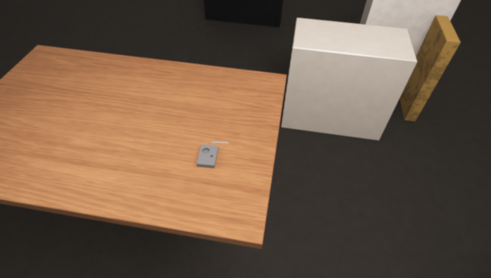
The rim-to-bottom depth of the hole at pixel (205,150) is 0.7 cm.
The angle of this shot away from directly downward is 42°.
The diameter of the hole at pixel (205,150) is 2.2 cm.
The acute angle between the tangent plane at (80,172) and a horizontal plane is 0°.
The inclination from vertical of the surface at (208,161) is 89°.
